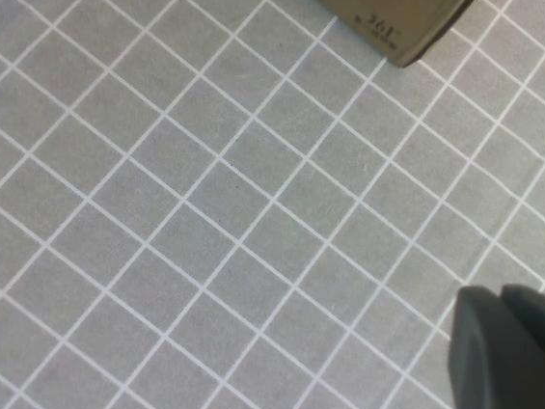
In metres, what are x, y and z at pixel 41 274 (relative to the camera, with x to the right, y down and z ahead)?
(-0.146, 0.044, 0.369)

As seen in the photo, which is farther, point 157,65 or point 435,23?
point 157,65

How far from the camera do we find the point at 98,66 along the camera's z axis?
40.4 centimetres

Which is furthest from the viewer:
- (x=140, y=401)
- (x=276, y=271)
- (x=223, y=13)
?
(x=223, y=13)

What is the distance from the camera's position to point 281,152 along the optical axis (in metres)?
0.41

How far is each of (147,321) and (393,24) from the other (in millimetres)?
260

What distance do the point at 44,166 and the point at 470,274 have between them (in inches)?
11.91

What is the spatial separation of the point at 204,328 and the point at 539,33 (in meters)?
0.35

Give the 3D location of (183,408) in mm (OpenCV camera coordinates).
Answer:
(-56, 129, 366)

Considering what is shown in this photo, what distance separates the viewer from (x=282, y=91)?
0.42 m

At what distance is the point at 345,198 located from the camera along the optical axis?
41.4 cm

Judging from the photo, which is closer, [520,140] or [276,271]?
[276,271]

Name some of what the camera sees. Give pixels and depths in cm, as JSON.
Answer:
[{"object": "box", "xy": [396, 10], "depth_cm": 38.9}]

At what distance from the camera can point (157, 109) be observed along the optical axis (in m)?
0.41

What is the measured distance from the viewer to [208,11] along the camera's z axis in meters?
0.43

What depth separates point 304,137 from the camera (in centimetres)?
41.8

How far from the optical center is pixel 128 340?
1.211 ft

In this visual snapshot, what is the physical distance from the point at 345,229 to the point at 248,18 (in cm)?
17.0
